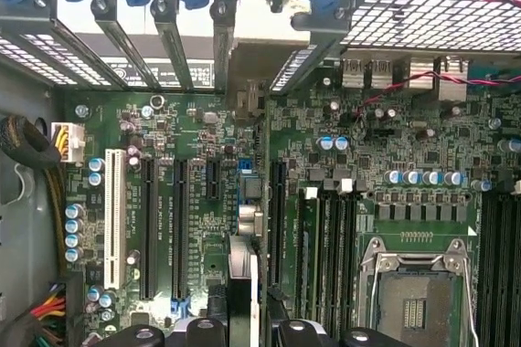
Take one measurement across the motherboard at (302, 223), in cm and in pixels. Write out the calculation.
Actual size ≈ 27.2 cm
Endpoints: (68, 216), (482, 229)
Size in pixels = sqrt((482 - 68)^2 + (229 - 216)^2) = 414 px
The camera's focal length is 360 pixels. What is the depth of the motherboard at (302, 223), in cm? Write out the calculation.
Distance = focal length * actual size / size in pixels = 360 * 27.2 / 414 = 23.7 cm
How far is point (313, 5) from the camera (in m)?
0.116
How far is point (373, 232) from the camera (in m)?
0.237
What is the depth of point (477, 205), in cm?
23.9
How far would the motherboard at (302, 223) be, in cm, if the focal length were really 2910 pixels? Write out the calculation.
Distance = focal length * actual size / size in pixels = 2910 * 27.2 / 414 = 191.2 cm
